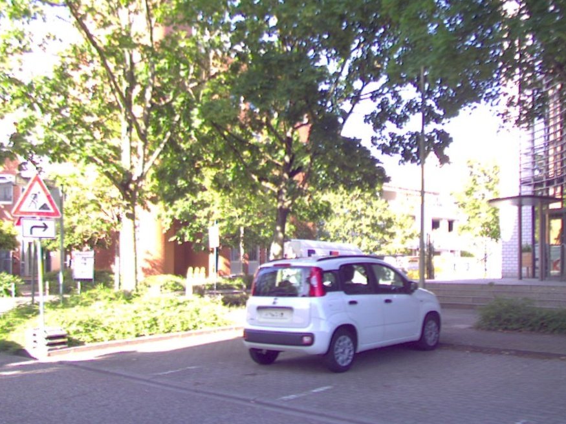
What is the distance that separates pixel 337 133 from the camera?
14222 mm

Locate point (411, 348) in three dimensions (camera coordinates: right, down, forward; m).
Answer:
(2.10, 2.17, 10.41)

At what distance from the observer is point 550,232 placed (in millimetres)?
20394

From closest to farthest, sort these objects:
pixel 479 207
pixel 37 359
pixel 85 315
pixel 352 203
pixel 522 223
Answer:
pixel 37 359 < pixel 85 315 < pixel 522 223 < pixel 479 207 < pixel 352 203

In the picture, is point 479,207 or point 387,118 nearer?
point 387,118

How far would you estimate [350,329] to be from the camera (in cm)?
864

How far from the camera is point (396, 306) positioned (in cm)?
939

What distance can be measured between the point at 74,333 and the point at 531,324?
8.19 m

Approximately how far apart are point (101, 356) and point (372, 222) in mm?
38781

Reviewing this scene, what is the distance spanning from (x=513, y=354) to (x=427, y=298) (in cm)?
151

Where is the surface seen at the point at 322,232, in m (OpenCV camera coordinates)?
(2.95, 1.47, 47.91)

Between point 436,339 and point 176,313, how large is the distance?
5.72 m

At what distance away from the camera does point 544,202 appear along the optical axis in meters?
20.4

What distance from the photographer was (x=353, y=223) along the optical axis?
47.6 meters

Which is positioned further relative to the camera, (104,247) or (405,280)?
(104,247)

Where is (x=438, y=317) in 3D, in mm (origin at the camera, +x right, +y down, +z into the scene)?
(2531, 1668, 10310)

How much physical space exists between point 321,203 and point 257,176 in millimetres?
3296

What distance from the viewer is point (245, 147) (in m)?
17.5

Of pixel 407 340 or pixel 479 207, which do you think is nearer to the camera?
pixel 407 340

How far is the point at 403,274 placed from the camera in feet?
32.1

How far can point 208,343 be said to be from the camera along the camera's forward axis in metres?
11.6

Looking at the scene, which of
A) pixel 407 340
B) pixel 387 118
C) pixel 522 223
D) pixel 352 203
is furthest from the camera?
pixel 352 203

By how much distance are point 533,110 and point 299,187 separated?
6451mm
